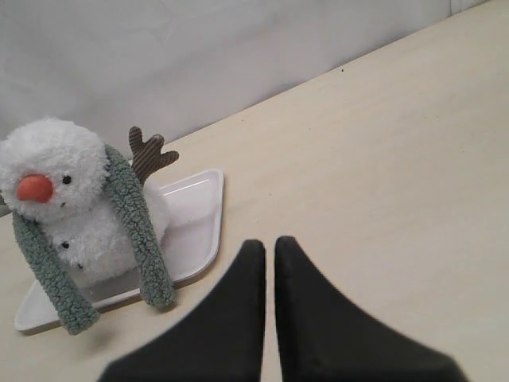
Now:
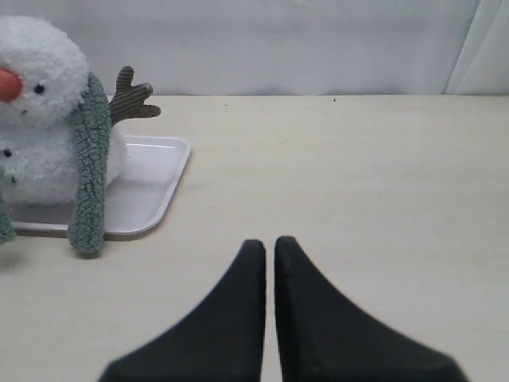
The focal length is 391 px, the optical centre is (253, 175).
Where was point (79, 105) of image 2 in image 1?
[107, 178]
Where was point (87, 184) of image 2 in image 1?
[140, 245]
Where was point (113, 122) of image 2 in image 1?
[141, 181]
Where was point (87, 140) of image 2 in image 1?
[124, 207]
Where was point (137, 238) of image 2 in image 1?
[203, 276]
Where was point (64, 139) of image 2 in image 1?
[106, 214]
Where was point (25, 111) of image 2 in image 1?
[64, 203]
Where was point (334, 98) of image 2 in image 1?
[341, 68]
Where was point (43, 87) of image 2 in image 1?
[69, 177]
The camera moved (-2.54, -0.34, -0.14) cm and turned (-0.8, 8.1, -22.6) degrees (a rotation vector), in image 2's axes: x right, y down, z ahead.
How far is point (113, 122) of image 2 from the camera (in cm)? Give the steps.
Same point in image 1: (141, 181)
Lens distortion: small
Without the rotation = (141, 181) rotated by (0.8, -8.1, 22.6) degrees = (87, 119)
Parallax in x = 87 - 113 = -26 px
Pixels from centre = 87 - 253 = -166 px
Depth = (focal length · move right - pixels from centre · move ahead) / parallax = (391 · (-2.54) - (-166) · (-0.14)) / (-26) = (-993.14 - 23.24) / (-26) = -1016.38 / (-26) = 39.1 cm
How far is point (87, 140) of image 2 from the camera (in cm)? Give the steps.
Same point in image 1: (124, 207)
Lens distortion: small
Without the rotation = (124, 207) rotated by (0.8, -8.1, 22.6) degrees = (59, 137)
Parallax in x = 59 - 87 = -28 px
Pixels from centre = 59 - 253 = -194 px
Depth = (focal length · move right - pixels from centre · move ahead) / parallax = (391 · (-2.54) - (-194) · (-0.14)) / (-28) = (-993.14 - 27.16) / (-28) = -1020.3 / (-28) = 36.4 cm
